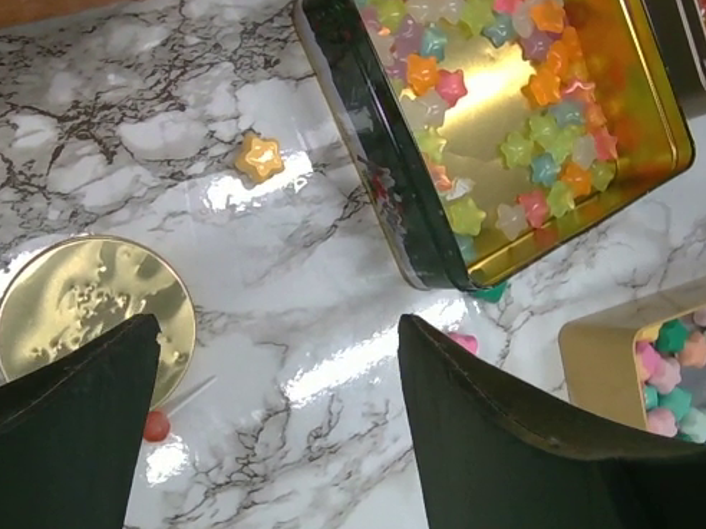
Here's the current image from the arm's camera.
how wide would u say the orange star at (259, 161) is -> approx. 2.2 cm
Of the pink candy at (660, 419) and the gold round lid, which lies nearer to the camera? -> the gold round lid
